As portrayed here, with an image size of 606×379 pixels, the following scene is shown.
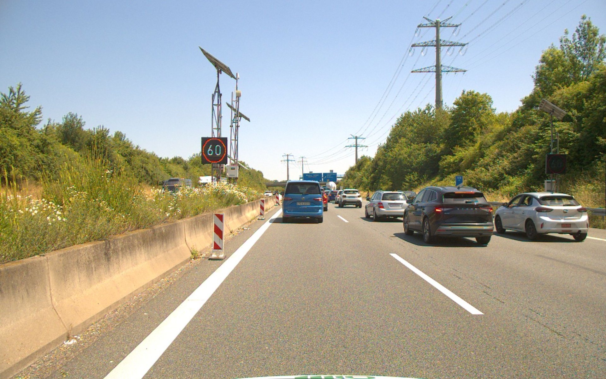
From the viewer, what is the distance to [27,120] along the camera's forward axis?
54954 millimetres

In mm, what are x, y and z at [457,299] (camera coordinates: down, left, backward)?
(1492, -2071, -7058)

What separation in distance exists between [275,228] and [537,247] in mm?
9730

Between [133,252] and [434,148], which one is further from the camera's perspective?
[434,148]

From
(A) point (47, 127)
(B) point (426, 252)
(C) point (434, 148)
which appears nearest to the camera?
(B) point (426, 252)

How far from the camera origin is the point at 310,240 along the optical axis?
1528 cm

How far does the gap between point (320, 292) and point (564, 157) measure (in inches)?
1031

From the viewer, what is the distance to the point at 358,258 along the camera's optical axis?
11.3m

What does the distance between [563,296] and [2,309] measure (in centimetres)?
701

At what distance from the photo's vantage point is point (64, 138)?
2585 inches

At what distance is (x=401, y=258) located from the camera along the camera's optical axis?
11341mm

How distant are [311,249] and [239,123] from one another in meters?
15.7

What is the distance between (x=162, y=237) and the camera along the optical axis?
9.16 m

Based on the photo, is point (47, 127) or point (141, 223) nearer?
point (141, 223)

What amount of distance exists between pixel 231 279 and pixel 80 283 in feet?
10.3

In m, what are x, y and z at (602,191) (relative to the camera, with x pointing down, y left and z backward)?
(0.27, -16.05, -27.76)

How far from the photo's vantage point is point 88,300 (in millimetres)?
5832

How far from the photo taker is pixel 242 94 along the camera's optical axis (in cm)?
2730

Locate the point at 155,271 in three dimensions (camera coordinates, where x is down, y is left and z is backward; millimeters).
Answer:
(1320, 2474, -8264)

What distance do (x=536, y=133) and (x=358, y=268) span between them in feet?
115

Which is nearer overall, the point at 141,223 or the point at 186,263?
the point at 141,223

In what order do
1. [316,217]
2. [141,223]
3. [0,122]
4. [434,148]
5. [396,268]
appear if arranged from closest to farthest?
1. [141,223]
2. [396,268]
3. [316,217]
4. [0,122]
5. [434,148]

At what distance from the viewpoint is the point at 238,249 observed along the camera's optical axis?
495 inches
